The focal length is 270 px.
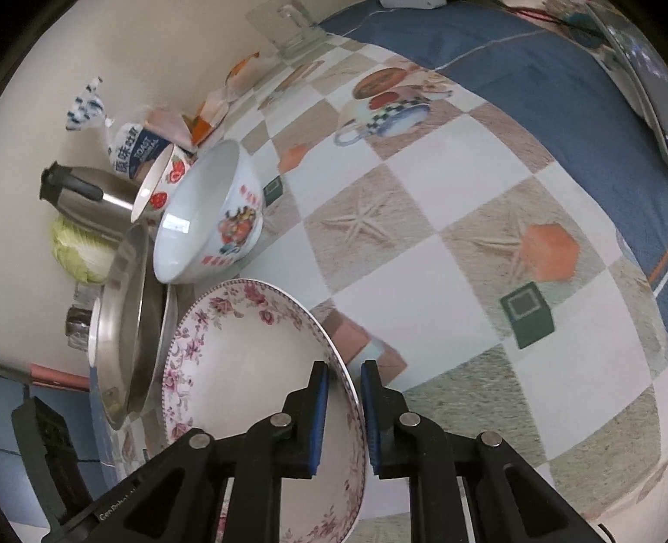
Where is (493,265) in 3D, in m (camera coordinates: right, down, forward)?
(0.073, -0.004, 0.107)

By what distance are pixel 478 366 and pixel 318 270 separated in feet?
0.33

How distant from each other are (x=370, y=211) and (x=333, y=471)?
0.14 meters

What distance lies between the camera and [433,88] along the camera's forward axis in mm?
157

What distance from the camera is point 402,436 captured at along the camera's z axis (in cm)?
6.8

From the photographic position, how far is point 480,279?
0.356 feet

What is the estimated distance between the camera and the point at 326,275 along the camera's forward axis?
15.3 centimetres

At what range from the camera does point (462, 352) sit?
103 millimetres

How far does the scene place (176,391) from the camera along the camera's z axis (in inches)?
6.85

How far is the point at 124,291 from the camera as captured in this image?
29.0 cm

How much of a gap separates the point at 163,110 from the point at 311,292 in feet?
1.42

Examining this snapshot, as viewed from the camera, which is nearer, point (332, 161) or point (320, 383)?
point (320, 383)

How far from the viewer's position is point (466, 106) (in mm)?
138

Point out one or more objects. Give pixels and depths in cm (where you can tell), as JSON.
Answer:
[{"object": "blue cloth", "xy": [532, 58]}, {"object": "steel kettle", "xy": [86, 196]}, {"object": "cabbage", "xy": [81, 253]}, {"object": "bench", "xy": [446, 235], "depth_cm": 12.3}]

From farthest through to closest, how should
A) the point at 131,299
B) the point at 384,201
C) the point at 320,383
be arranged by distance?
the point at 131,299, the point at 384,201, the point at 320,383

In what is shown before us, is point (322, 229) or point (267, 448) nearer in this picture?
point (267, 448)

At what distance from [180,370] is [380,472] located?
0.601 ft

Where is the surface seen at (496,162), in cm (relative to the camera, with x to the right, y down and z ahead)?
(8.8, -6.3, 11.8)
